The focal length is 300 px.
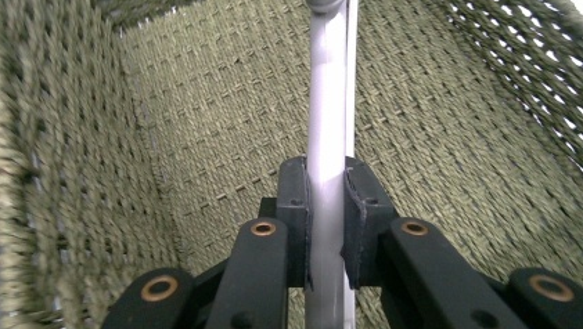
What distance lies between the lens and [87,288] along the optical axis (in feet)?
0.347

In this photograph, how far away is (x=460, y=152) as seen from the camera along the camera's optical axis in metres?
0.201

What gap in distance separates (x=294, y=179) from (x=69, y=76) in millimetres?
144

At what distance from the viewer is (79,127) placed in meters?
0.145

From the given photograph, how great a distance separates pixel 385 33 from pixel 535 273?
218 millimetres

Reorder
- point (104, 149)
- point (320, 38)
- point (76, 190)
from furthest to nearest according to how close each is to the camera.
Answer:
1. point (104, 149)
2. point (76, 190)
3. point (320, 38)

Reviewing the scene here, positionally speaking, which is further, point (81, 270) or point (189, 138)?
point (189, 138)

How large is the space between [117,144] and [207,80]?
87 millimetres

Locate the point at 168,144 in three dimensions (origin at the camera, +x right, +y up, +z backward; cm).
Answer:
(-9.0, 1.5, -22.0)

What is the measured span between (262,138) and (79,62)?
0.391 feet

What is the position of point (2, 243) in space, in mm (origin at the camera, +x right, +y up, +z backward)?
(-83, -23, -85)

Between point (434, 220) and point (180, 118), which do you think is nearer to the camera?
point (434, 220)

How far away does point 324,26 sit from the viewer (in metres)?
0.096

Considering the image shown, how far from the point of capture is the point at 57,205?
0.356ft

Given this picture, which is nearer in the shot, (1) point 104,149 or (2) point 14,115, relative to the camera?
(2) point 14,115

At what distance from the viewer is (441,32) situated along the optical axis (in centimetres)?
23.2

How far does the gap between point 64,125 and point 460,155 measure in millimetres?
225

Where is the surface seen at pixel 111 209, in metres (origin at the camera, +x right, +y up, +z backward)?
(-0.085, -0.021, -0.141)

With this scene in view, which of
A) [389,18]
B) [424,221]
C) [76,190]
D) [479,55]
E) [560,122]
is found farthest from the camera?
[389,18]

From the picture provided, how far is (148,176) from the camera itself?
0.201 metres

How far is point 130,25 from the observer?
25.5 centimetres

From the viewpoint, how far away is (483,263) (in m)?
0.178
